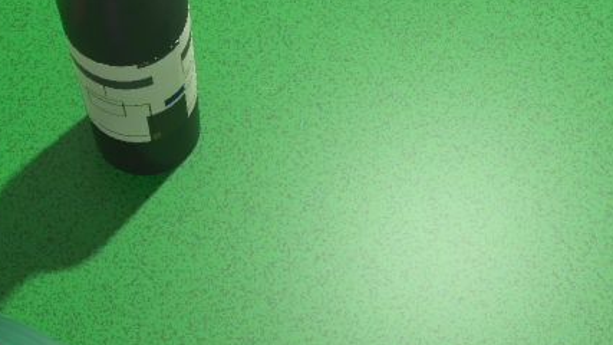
Input: How much further from the camera does the spot at [366, 137] appear to be than the bottle seen at [124, 5], in centimetres?
Output: 15 cm
Input: How much further from the camera does the spot at [599, 137] appear to be than the spot at [96, 51], in centimetres?
Output: 13 cm
Input: Can you tell how far the spot at [91, 315] is from the camera, in centimetres?
Output: 59 cm
Input: Let me check the distance from the spot at [96, 51] to the bottle seen at [124, 5]. I need it in centimetres.
Output: 3 cm
Input: The spot at [352, 155] — depth, in centimetres?
Output: 64 cm
